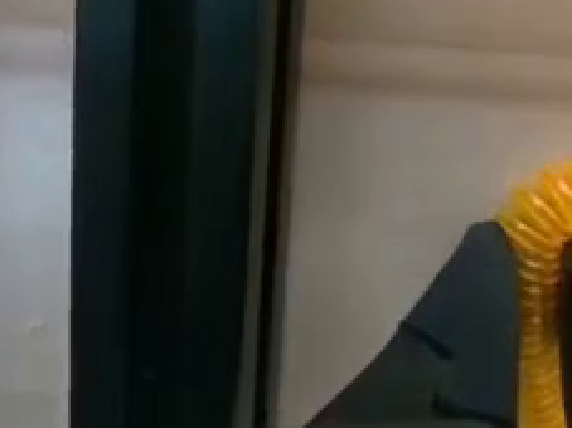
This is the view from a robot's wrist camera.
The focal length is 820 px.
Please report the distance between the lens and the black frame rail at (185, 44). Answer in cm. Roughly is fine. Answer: 9 centimetres
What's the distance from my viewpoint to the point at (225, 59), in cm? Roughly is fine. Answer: 9 centimetres
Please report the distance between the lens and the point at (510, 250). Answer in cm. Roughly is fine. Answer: 10 centimetres
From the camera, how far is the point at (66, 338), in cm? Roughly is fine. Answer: 12 centimetres
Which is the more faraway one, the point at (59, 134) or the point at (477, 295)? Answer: the point at (59, 134)
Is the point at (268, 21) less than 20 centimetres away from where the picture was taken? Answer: yes
